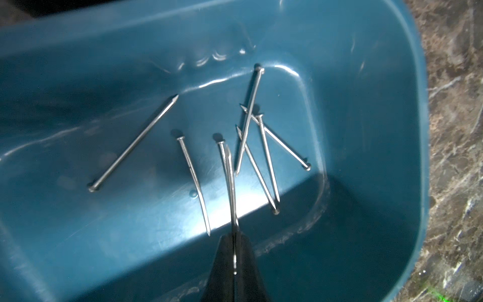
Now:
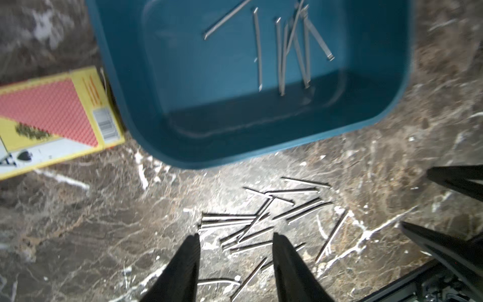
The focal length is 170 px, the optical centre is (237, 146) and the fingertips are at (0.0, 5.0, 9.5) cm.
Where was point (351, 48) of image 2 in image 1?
[329, 146]
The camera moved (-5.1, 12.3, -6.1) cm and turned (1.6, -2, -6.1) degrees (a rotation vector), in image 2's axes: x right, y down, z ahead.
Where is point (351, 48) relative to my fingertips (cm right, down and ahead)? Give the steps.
Same point in image 1: (329, 146)
Lens distortion: small
With the camera's turn undone = (329, 146) rotated by (-1.6, 2, 6.1) degrees = (336, 161)
Disparity in y = 161 - 48 = 113 px
Pixels from centre = 161 - 146 = 15 px
Depth = (focal length * move down - pixels from centre * move ahead) / disparity = (170 * 12.3 - 15 * (-6.1)) / 113 = (2091 - (-91.5)) / 113 = 2182.5 / 113 = 19.3 cm
Right of the camera ~ 13.0 cm
Down from the camera ~ -10.5 cm
Offset = (right, down, depth) - fingertips = (13.0, -10.5, 19.3) - (0.0, 5.0, 9.5) = (13.0, -15.5, 9.8) cm
If I closed now, would that point be between the fingertips? no
